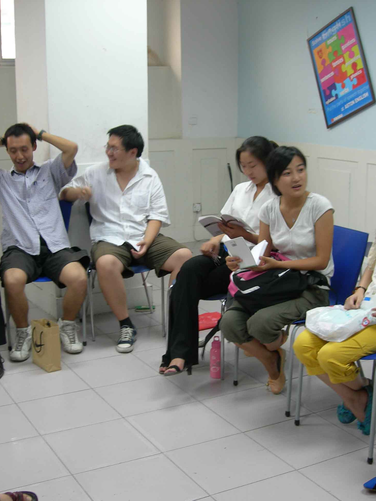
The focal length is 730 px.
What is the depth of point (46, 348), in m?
3.957
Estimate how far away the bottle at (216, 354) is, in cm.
389.2
